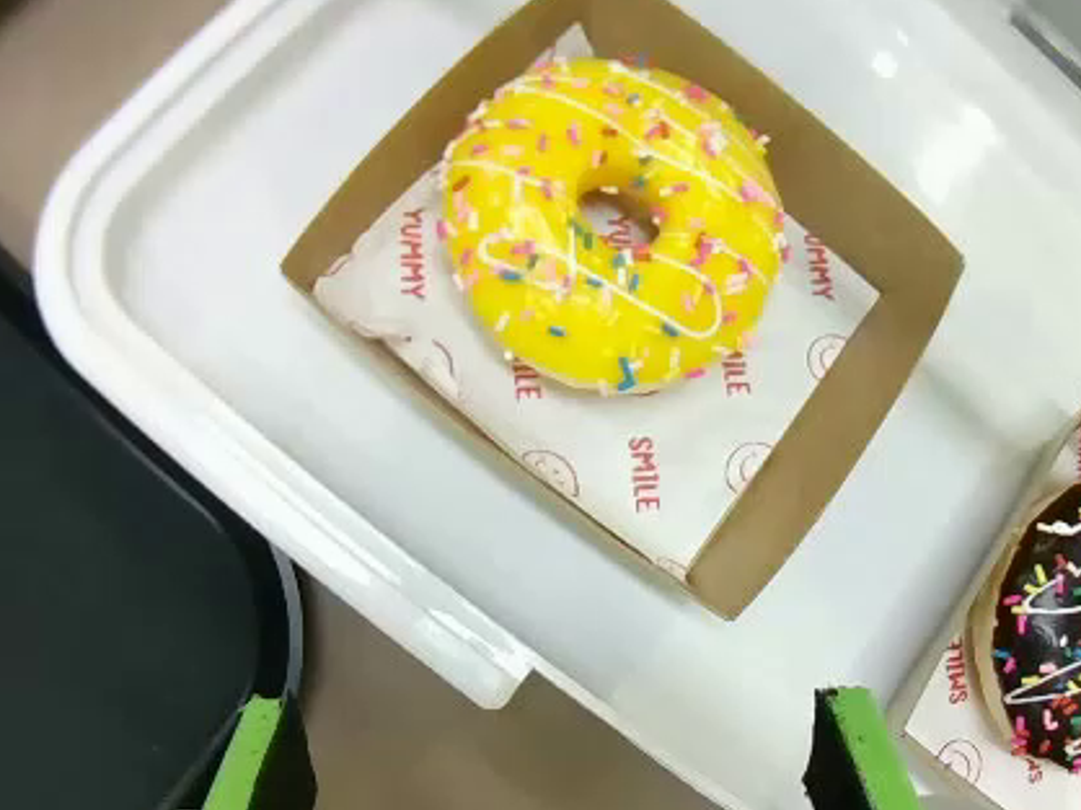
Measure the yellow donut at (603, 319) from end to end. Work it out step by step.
Actual span ≈ 9.0 cm
Endpoints: (447, 148), (763, 297)
Apparent span = √((763 − 447)² + (297 − 148)²) = 349 px
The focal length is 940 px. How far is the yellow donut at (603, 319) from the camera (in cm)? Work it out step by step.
Distance = focal length × actual span ÷ apparent span = 940 × 9.0 ÷ 349 = 24.2 cm
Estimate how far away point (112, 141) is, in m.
0.22
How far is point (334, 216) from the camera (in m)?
0.23
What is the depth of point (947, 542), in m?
0.28
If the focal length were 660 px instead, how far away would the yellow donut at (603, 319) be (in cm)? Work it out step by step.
Distance = focal length × actual span ÷ apparent span = 660 × 9.0 ÷ 349 = 17.0 cm
